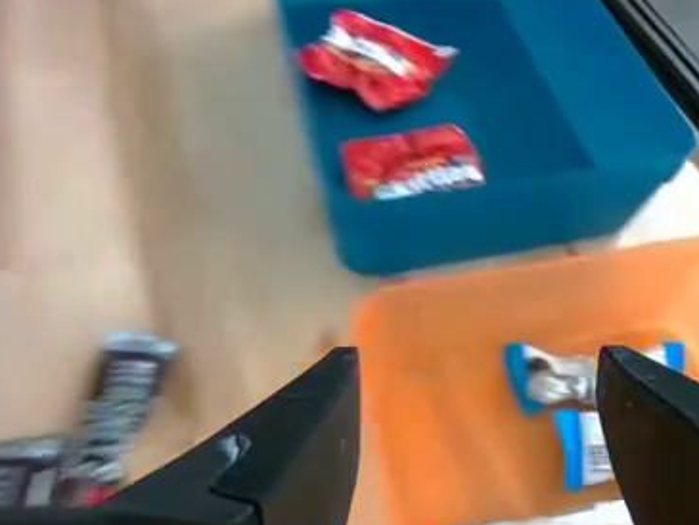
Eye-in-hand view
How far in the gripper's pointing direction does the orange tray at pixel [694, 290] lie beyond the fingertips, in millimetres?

roughly 178 mm

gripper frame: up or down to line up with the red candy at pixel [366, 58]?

up

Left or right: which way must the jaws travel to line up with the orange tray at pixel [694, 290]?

right

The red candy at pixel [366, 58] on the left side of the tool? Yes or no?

yes

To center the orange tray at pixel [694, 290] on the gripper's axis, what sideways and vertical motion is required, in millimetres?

right 110 mm, down 56 mm

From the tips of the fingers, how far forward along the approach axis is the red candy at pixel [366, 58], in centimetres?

roughly 30.5 cm

